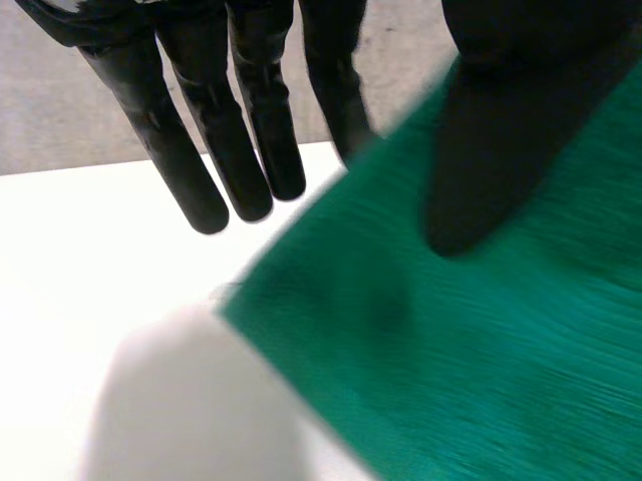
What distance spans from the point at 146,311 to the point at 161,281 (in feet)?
0.124

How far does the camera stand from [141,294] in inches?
13.99

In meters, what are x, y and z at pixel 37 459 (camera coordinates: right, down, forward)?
(-0.175, 0.133, 0.241)

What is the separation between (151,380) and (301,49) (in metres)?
0.518

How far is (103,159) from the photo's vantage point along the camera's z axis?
0.595 meters

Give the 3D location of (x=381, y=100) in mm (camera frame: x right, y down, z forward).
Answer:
(102, -245, 670)

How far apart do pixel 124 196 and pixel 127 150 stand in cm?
14.1

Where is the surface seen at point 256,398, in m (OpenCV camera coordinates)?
(-0.046, 0.109, 0.277)

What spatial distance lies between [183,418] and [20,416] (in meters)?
0.106

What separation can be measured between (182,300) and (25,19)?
0.453 metres

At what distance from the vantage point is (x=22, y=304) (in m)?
0.331

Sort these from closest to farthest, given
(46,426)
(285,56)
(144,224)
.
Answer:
(46,426)
(144,224)
(285,56)

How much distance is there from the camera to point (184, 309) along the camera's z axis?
13.48 inches

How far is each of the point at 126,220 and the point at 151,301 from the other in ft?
0.474

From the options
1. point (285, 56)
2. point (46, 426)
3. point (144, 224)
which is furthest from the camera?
point (285, 56)

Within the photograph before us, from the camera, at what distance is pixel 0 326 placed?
1.018ft

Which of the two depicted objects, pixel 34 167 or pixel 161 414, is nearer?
pixel 161 414

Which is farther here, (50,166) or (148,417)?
(50,166)

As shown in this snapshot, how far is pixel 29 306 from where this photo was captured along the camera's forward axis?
13.02 inches

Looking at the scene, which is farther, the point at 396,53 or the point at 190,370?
the point at 396,53

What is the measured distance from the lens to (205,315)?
0.338 m

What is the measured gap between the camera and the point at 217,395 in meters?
0.279

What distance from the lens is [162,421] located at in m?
0.264
